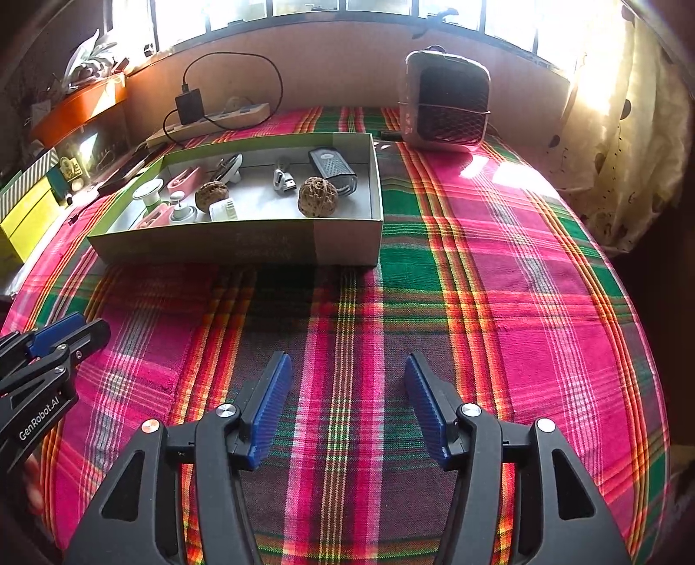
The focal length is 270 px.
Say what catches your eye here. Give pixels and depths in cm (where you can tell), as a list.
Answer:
- small heater (445, 101): 23.5 cm
- curtain (626, 144)
- usb cable (285, 181)
- shallow green box (234, 247): 15.6 cm

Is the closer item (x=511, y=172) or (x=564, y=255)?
(x=564, y=255)

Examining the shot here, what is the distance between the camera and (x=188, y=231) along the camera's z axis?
0.14 m

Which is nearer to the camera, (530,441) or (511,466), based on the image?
(530,441)

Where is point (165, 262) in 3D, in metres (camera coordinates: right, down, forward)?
(-0.135, -0.022, 0.166)

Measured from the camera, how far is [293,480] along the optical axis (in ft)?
0.30

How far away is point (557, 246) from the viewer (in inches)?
7.36

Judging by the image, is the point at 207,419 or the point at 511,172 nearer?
the point at 207,419

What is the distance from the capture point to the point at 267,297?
0.15 meters

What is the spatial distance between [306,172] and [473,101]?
22.0 centimetres

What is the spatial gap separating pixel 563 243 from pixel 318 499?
28.0 centimetres

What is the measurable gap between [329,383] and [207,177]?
0.26 metres

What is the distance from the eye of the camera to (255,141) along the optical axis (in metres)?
0.23

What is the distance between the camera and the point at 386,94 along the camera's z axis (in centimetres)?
42.6

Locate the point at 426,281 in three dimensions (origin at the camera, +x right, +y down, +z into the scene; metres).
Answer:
(0.050, -0.006, 0.160)

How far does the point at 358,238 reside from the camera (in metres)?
0.15

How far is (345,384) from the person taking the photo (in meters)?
0.12
